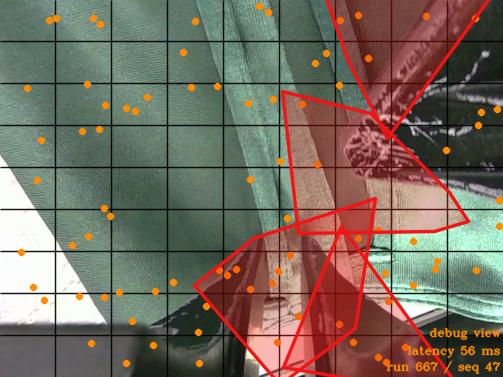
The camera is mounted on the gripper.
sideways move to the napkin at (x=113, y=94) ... 1.8 inches left
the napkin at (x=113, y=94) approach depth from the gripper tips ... 0.7 inches
